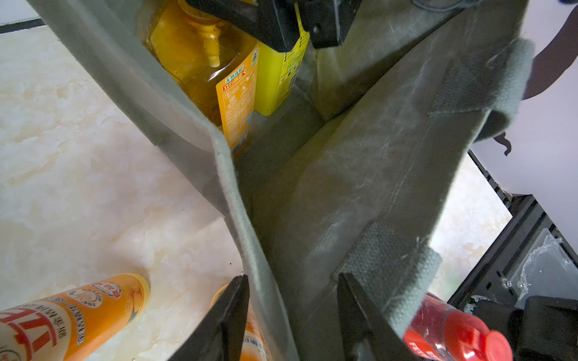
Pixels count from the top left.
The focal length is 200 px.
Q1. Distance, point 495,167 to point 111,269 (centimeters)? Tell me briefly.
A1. In the real scene, point 495,167 and point 111,269 are separated by 80.6 centimeters, point to point.

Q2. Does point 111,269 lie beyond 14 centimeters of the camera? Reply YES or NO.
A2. YES

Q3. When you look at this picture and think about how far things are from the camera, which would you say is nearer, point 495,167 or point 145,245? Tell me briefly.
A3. Of point 495,167 and point 145,245, nearest the camera position is point 145,245.

